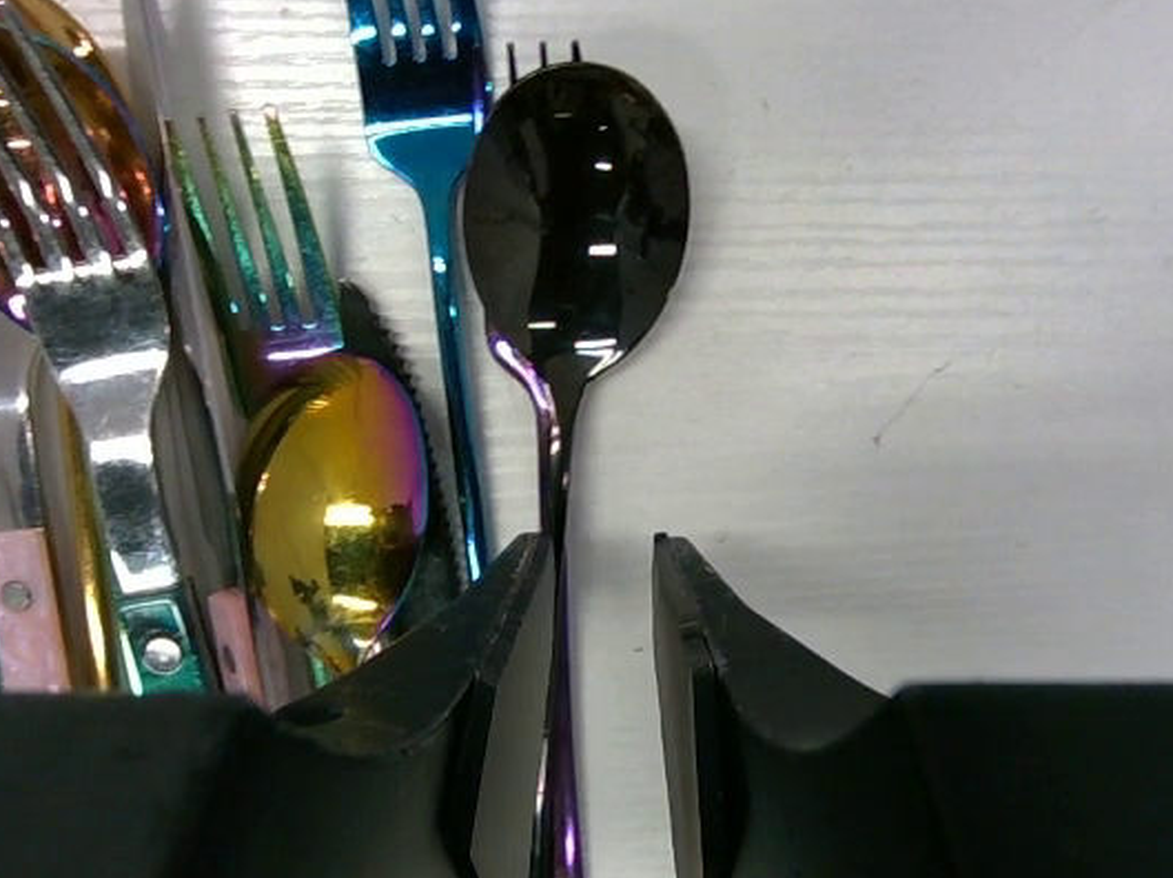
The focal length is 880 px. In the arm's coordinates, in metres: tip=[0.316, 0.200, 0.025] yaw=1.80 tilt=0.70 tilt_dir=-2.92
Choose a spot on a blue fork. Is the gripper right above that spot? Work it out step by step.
Blue fork: pixel (409, 41)
Spot straight below the gripper: (601, 520)
Error right in the picture ≈ -0.033 m
Error up in the picture ≈ 0.090 m
Picture right, in the arm's axes = (cos(yaw), sin(yaw)) = (cos(1.80), sin(1.80)) = (-0.227, 0.974)
Picture up, in the arm's axes = (-sin(yaw), cos(yaw)) = (-0.974, -0.227)
Move = error right × picture right + error up × picture up = -0.033 × (-0.227, 0.974) + 0.090 × (-0.974, -0.227) = (-0.080, -0.053) m
New position = tip + move = (0.316, 0.200) + (-0.080, -0.053) = (0.236, 0.147) m
Distance to move = √((-0.080)² + (-0.053)²) = 0.096 m
Lined up (within 0.02 m)? 0.096 ≥ 0.02, so no
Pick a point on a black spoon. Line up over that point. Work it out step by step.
Black spoon: pixel (573, 171)
Spot straight below the gripper: (601, 520)
Error right in the picture ≈ -0.004 m
Error up in the picture ≈ 0.065 m
Picture right, in the arm's axes = (cos(yaw), sin(yaw)) = (cos(1.80), sin(1.80)) = (-0.227, 0.974)
Picture up, in the arm's axes = (-sin(yaw), cos(yaw)) = (-0.974, -0.227)
Move = error right × picture right + error up × picture up = -0.004 × (-0.227, 0.974) + 0.065 × (-0.974, -0.227) = (-0.062, -0.019) m
New position = tip + move = (0.316, 0.200) + (-0.062, -0.019) = (0.254, 0.181) m
Distance to move = √((-0.062)² + (-0.019)²) = 0.065 m
Already lined up (within 0.02 m)? 0.065 ≥ 0.02, so no
